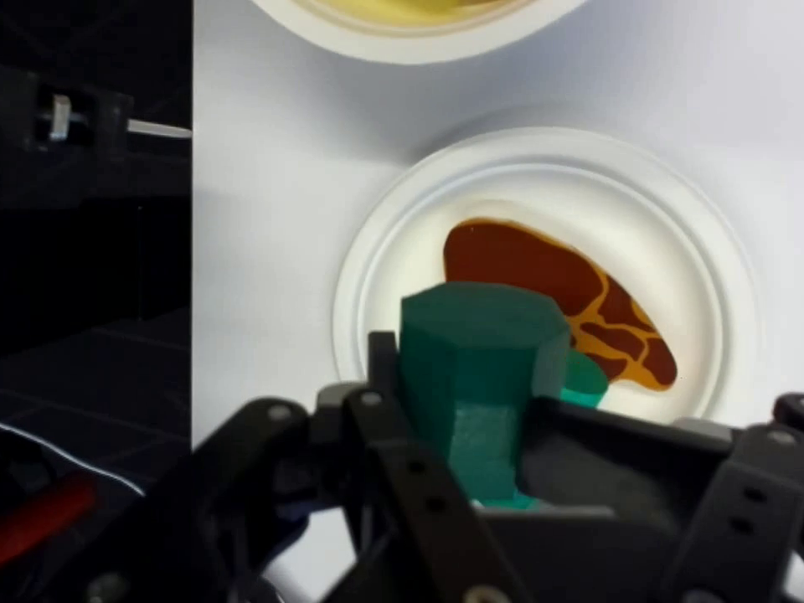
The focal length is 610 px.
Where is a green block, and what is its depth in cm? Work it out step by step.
Position in the image: (482, 332)
Endpoints: (401, 385), (539, 396)
Span in pixels = sqrt((539 - 401)^2 + (396 - 385)^2) = 138 px
Physical span ≈ 3.0 cm
Distance from the camera = focal length * physical span / span in pixels = 610 * 3.0 / 138 = 13.3 cm
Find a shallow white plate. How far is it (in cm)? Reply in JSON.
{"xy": [564, 181], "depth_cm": 22.4}
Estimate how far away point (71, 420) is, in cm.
131.0
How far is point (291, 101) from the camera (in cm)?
25.4
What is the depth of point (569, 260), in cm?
22.5
